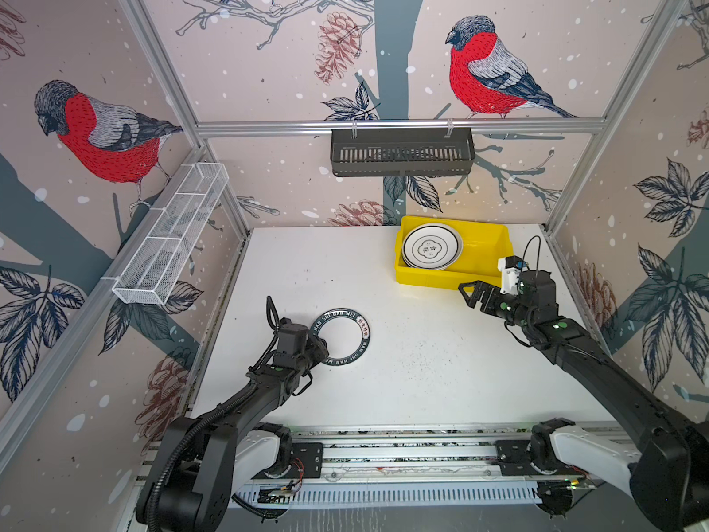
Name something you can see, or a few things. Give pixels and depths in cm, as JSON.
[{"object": "white plate black rings", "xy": [428, 247], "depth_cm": 110.6}, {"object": "aluminium rail frame", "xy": [411, 454], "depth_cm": 76.2}, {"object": "white wire mesh basket", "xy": [155, 267], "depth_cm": 73.3}]
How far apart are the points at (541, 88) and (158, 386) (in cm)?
129.7
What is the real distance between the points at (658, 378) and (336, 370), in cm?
80.8
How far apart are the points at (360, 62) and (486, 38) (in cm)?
33.3
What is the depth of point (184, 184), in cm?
86.9
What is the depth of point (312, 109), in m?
0.956
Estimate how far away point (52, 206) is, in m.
0.565
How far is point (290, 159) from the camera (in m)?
1.079
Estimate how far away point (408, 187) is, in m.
1.172
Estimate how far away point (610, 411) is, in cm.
48.8
